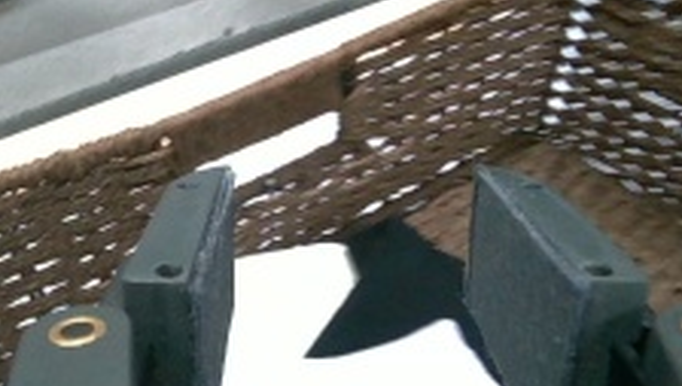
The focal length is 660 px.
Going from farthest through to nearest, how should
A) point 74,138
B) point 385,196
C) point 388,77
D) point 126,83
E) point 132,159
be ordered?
1. point 126,83
2. point 74,138
3. point 385,196
4. point 388,77
5. point 132,159

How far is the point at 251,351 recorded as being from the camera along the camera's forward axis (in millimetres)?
281

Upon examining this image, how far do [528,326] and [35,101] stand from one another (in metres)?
1.53

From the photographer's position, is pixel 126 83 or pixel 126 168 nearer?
pixel 126 168

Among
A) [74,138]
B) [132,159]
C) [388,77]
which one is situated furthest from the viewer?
[74,138]

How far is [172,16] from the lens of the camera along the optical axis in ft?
5.47

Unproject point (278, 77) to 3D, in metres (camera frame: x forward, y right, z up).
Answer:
(0.268, -0.026, 0.047)

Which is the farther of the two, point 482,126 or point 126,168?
point 482,126

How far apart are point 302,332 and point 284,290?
0.073ft

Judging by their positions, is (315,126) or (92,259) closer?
(92,259)

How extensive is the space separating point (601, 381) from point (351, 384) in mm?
184

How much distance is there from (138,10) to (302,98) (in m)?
1.57

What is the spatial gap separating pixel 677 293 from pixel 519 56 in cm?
13.9

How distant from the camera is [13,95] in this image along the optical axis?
1432 mm

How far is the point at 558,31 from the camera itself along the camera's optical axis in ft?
1.17

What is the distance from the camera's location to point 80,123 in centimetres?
43.0

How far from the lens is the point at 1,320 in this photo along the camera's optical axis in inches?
9.73

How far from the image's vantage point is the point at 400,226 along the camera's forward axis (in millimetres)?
288

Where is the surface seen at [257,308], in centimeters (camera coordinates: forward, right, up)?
(29.2, -3.8, -5.1)

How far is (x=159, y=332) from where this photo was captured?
7.1cm

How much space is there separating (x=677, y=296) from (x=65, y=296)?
0.28 m

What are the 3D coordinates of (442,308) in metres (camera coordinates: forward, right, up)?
(0.273, 0.041, -0.047)

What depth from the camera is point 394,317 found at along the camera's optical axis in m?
0.27
